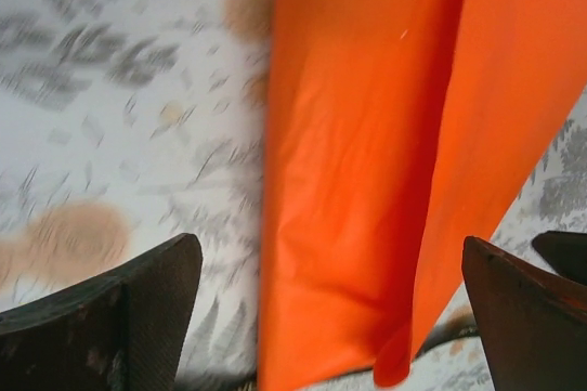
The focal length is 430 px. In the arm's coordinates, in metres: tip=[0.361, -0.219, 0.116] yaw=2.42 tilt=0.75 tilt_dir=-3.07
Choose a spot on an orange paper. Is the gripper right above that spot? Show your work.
Orange paper: at (437, 53)
Where the gripper would land: (228, 169)
Error right in the image ≈ 0.095 m
Error up in the image ≈ 0.058 m
Image right, in the arm's axes = (cos(yaw), sin(yaw)) = (cos(2.42), sin(2.42)) = (-0.751, 0.661)
Image up, in the arm's axes = (-sin(yaw), cos(yaw)) = (-0.661, -0.751)
Move = error right × image right + error up × image up = 0.095 × (-0.751, 0.661) + 0.058 × (-0.661, -0.751) = (-0.110, 0.019) m
Target = tip + move = (0.361, -0.219) + (-0.110, 0.019) = (0.251, -0.200) m
Distance to move = √((-0.110)² + 0.019²) = 0.112 m
Lined up (within 0.02 m)? 0.112 ≥ 0.02, so no
